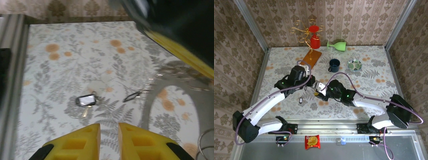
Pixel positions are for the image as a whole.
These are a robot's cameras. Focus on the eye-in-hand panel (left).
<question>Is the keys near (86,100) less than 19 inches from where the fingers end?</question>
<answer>Yes.</answer>
